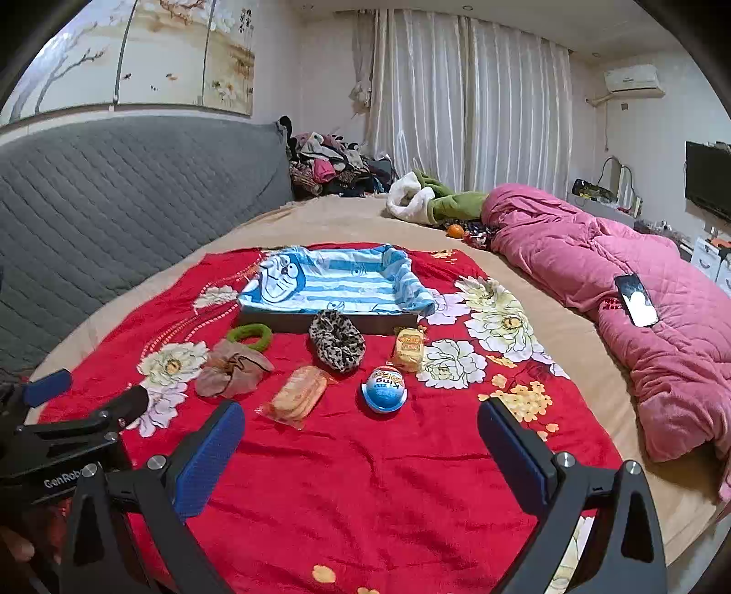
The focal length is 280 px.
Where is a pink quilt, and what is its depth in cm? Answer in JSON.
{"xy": [582, 268], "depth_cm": 53.9}
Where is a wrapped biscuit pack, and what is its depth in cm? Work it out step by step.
Location: (297, 396)
Edges: (283, 385), (314, 407)
Span in pixels = sqrt((314 - 283)^2 + (407 - 385)^2) = 38 px
Real span ≈ 4.3 cm
Depth = focal length * real span / span in pixels = 280 * 4.3 / 38 = 31.7 cm
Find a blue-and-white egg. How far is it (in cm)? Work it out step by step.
Location: (384, 389)
Edges: (361, 396), (404, 385)
Span in pixels = sqrt((404 - 361)^2 + (396 - 385)^2) = 44 px
Real span ≈ 4.9 cm
Depth = focal length * real span / span in pixels = 280 * 4.9 / 44 = 31.2 cm
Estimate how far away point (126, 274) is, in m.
0.614
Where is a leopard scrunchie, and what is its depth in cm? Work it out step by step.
Location: (337, 345)
Edges: (317, 356), (355, 326)
Span in pixels = sqrt((355 - 317)^2 + (356 - 326)^2) = 48 px
Real span ≈ 6.8 cm
Depth = focal length * real span / span in pixels = 280 * 6.8 / 48 = 39.7 cm
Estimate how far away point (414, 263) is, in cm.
65.2
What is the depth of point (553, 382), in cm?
32.1
